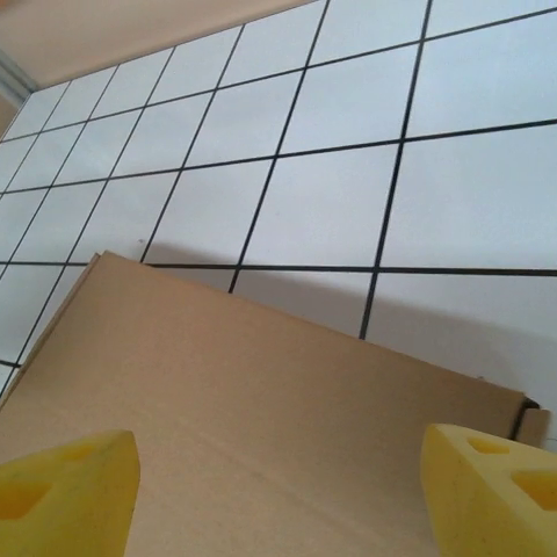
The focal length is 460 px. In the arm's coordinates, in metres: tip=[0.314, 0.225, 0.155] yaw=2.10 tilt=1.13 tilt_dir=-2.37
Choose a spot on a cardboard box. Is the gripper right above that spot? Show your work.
Cardboard box: at (276, 424)
Where the gripper would land: (399, 515)
Gap right in the picture: about -0.046 m
Gap up in the picture: about 0.040 m
Picture right, in the arm's axes = (cos(yaw), sin(yaw)) = (cos(2.10), sin(2.10)) = (-0.505, 0.863)
Picture up, in the arm's axes = (-sin(yaw), cos(yaw)) = (-0.863, -0.505)
Move = gap right * picture right + gap up * picture up = -0.046 * (-0.505, 0.863) + 0.040 * (-0.863, -0.505) = (-0.011, -0.060) m
Target = tip + move = (0.314, 0.225) + (-0.011, -0.060) = (0.303, 0.165) m
Length of the move = sqrt((-0.011)^2 + (-0.060)^2) = 0.061 m
Lined up (within 0.02 m)? 0.061 >= 0.02, so no
